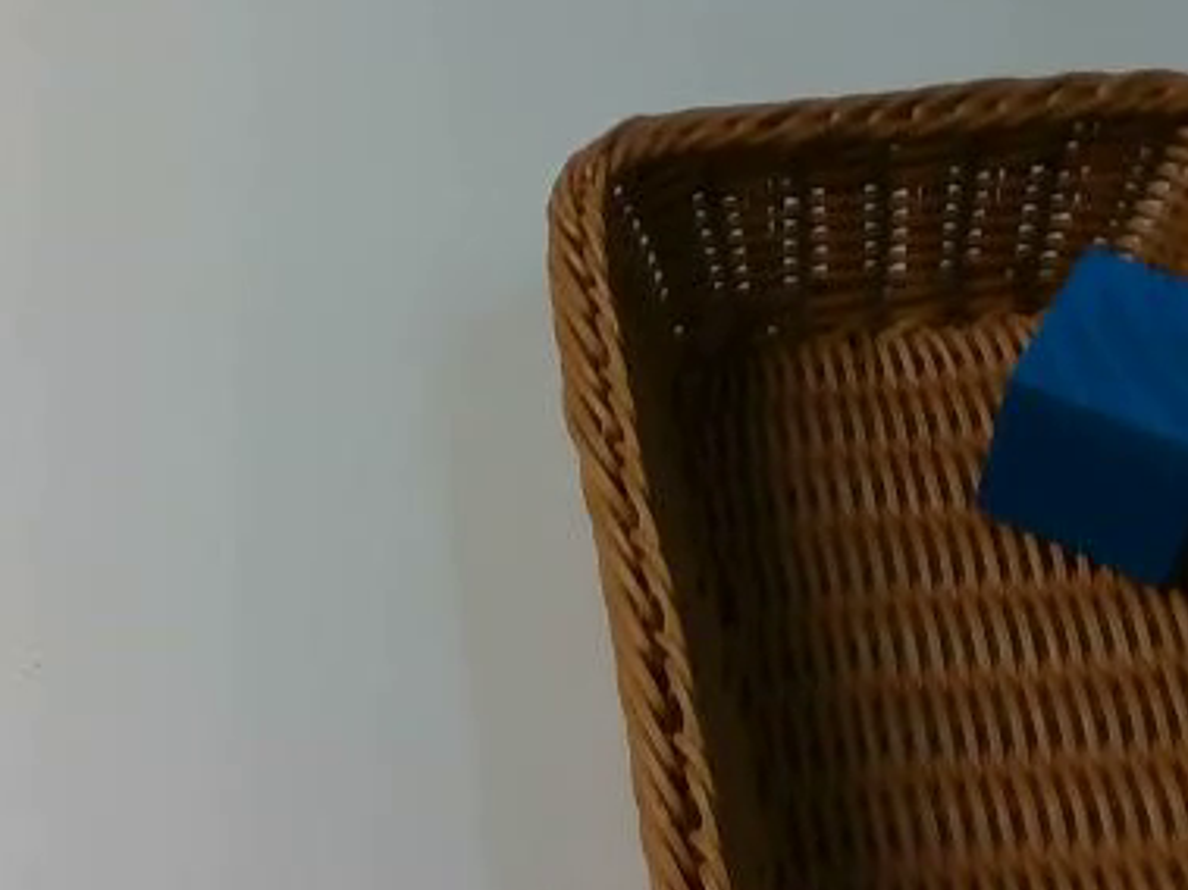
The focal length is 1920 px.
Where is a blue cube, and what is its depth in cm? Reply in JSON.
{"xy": [1142, 368], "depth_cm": 44.7}
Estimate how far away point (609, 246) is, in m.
0.482
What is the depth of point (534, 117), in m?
0.615
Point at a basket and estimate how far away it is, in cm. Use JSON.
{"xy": [1073, 885], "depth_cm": 42.5}
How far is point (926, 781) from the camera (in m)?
0.443
